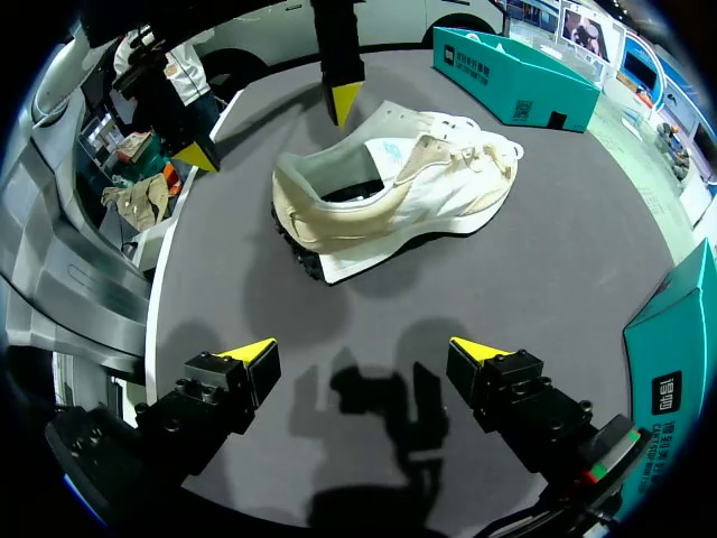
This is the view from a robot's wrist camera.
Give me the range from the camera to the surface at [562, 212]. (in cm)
24 cm
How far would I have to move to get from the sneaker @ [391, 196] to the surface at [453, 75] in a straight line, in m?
0.53 m
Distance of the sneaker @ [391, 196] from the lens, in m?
0.17 m
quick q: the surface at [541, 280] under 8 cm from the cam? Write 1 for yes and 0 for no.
0
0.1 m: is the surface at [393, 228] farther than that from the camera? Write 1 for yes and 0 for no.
1
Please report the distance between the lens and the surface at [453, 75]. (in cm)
43 cm
